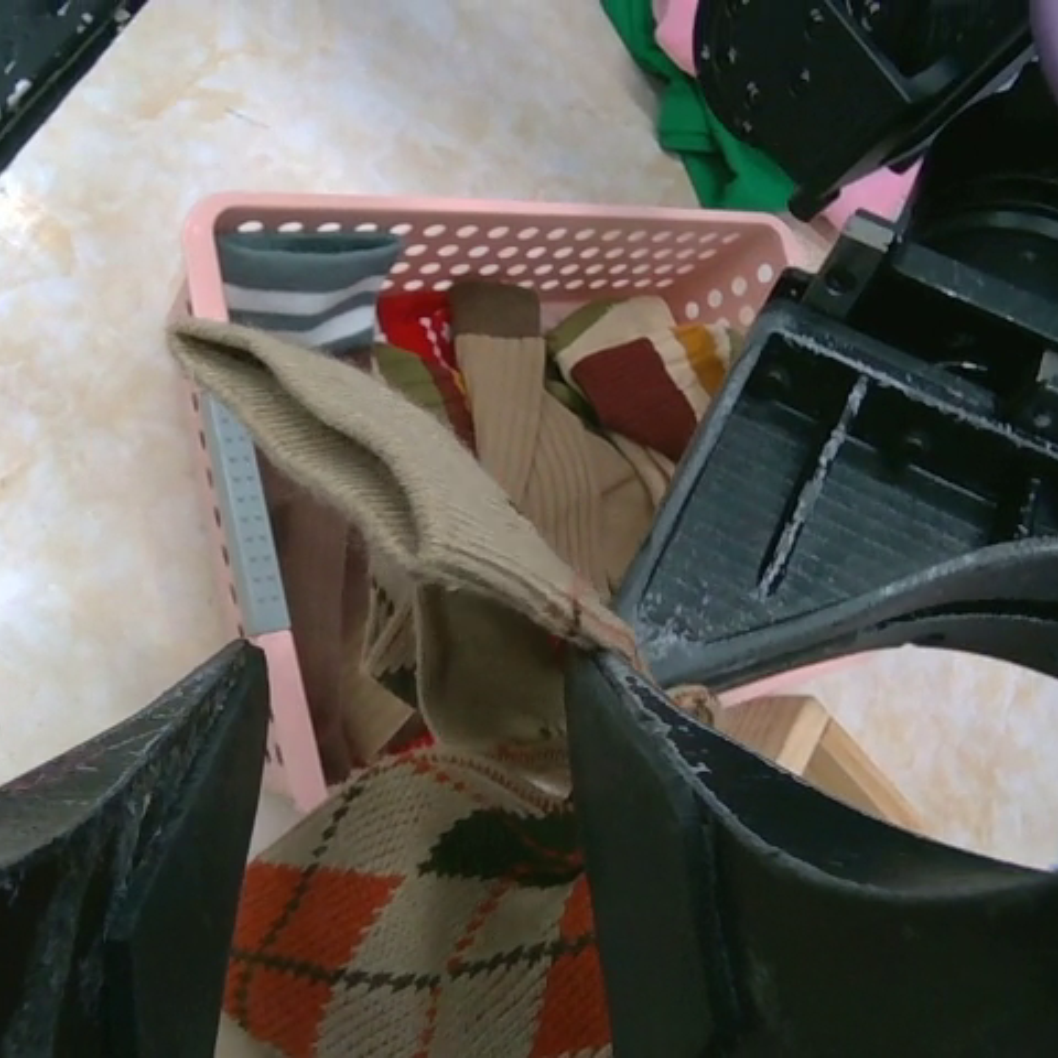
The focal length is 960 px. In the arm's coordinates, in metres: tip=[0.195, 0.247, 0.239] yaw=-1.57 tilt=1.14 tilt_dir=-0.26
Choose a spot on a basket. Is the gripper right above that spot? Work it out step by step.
Basket: at (479, 219)
Where the gripper would land: (416, 667)
Error right in the image ≈ 0.107 m
Error up in the image ≈ 0.182 m
Image right, in the arm's axes = (cos(yaw), sin(yaw)) = (cos(-1.57), sin(-1.57)) = (0.001, -1.000)
Image up, in the arm's axes = (-sin(yaw), cos(yaw)) = (1.000, 0.001)
Move = error right * image right + error up * image up = 0.107 * (0.001, -1.000) + 0.182 * (1.000, 0.001) = (0.182, -0.107) m
Goal = tip + move = (0.195, 0.247) + (0.182, -0.107) = (0.377, 0.140) m
Distance to move = sqrt(0.182^2 + (-0.107)^2) = 0.211 m
Lined up (within 0.02 m)? 0.211 >= 0.02, so no
